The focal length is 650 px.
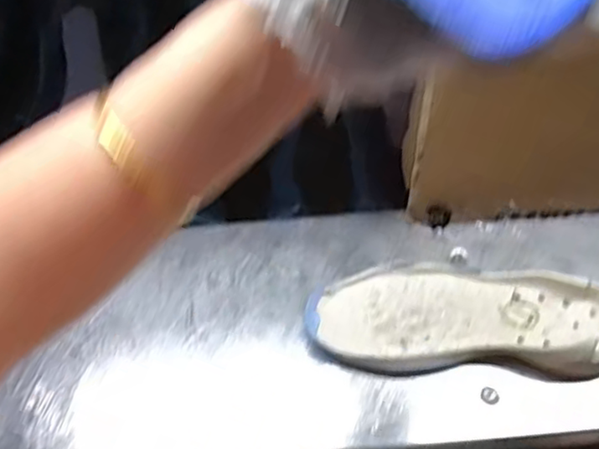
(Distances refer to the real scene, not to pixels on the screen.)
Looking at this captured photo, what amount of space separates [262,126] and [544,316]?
1.361 feet

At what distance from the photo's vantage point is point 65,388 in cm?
59.2

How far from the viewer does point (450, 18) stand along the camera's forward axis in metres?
0.205

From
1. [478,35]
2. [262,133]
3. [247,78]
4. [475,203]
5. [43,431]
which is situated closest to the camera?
[478,35]

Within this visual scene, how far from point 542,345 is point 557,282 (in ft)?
0.205

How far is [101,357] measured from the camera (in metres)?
0.603

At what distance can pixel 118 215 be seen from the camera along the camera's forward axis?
27.3 centimetres

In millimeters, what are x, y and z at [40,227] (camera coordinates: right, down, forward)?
(-102, 1, 260)

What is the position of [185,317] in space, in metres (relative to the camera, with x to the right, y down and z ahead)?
(-0.108, 0.088, 0.623)

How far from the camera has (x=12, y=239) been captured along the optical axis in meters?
0.257

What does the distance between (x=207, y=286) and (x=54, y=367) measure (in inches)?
6.10

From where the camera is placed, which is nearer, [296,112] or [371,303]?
[296,112]

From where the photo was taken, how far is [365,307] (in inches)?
23.92

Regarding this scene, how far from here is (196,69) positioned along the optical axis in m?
0.250

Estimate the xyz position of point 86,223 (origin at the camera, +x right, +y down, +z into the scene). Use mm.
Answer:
(-86, -1, 267)

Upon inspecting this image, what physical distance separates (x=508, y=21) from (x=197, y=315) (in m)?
0.469

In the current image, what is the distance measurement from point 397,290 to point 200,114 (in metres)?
0.397

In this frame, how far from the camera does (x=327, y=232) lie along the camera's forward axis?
67.1 centimetres

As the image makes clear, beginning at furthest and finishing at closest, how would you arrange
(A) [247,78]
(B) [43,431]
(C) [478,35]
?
(B) [43,431] > (A) [247,78] > (C) [478,35]

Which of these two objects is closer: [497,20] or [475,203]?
[497,20]

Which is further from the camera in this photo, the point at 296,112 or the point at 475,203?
the point at 475,203

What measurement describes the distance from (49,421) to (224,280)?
199mm

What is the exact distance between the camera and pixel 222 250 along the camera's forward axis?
66.1cm
